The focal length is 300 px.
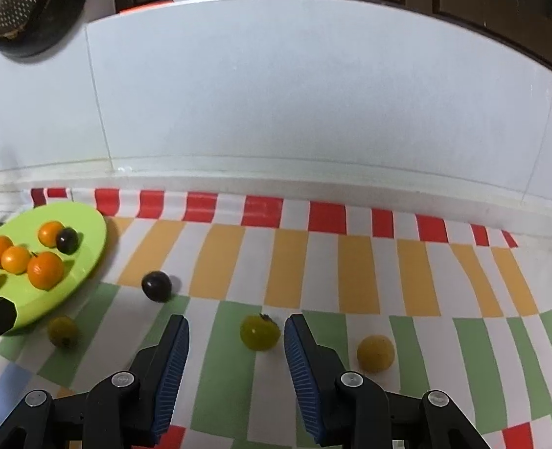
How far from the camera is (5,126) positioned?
31.2 centimetres

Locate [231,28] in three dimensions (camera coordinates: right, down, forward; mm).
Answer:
(-38, -200, 258)

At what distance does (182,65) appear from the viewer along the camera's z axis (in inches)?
11.11

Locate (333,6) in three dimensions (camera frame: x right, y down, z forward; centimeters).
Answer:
(6.4, -21.5, 23.9)

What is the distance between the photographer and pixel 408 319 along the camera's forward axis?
24.1 centimetres

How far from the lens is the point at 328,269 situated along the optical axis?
28.9cm

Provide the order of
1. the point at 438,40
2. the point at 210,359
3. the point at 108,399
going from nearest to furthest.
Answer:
the point at 108,399, the point at 210,359, the point at 438,40

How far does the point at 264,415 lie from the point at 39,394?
154 millimetres

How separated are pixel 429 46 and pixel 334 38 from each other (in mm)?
106

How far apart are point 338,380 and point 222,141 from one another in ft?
0.998

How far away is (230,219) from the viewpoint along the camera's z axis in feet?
1.135

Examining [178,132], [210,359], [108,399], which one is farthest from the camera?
[178,132]

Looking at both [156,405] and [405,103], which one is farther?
[405,103]

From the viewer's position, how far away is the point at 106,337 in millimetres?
208

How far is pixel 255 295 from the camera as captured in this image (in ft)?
0.846

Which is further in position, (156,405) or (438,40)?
(438,40)

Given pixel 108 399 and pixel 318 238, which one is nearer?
pixel 108 399

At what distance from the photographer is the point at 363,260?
0.983 feet

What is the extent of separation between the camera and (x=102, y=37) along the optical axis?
0.255 metres

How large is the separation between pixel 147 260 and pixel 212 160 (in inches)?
5.56

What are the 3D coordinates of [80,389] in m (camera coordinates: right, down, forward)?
(-0.142, 0.123, 0.165)

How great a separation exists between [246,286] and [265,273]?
0.078ft

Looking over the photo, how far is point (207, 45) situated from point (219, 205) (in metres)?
0.184
